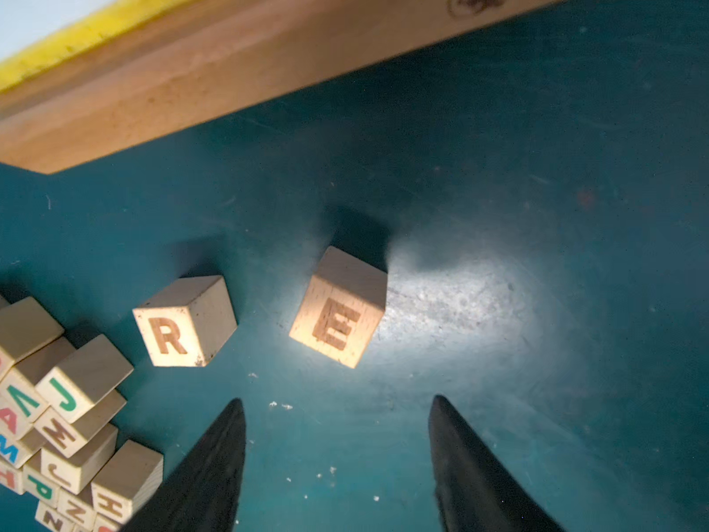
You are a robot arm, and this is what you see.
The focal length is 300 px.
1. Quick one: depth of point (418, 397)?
about 16.1 cm
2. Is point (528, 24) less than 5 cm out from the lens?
no
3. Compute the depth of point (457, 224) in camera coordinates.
about 12.9 cm
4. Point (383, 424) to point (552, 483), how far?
about 8.9 cm
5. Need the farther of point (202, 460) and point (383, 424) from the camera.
point (383, 424)
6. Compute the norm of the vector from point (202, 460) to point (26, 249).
about 19.7 cm
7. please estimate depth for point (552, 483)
about 16.8 cm
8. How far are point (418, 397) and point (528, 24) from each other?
about 15.3 cm
